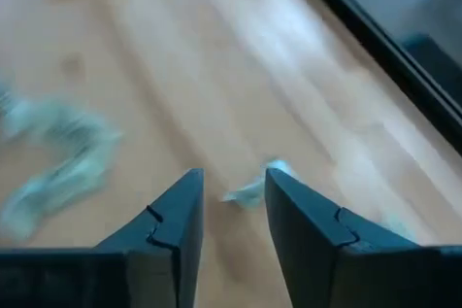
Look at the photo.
Prompt: How far is the small loose sachet at [251, 190] from the fingertips, broken down into sideways, up-down and forward-back?
A) 2 centimeters right, 5 centimeters down, 9 centimeters forward
B) 2 centimeters right, 5 centimeters up, 9 centimeters forward
Response: A

